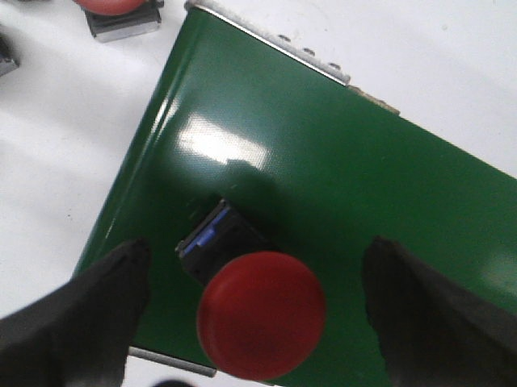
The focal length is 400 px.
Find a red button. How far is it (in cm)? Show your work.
Position in the image: (261, 312)
Edge pixels: (214, 363), (308, 269)
Apparent size = sqrt((308 - 214)**2 + (363 - 269)**2) = 133 px
Physical size ~ 4.0 cm
Depth = focal length * physical size / apparent size = 400 * 4.0 / 133 = 12.0 cm
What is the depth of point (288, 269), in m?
0.126
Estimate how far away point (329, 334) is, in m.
0.205
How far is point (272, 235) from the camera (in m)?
0.190
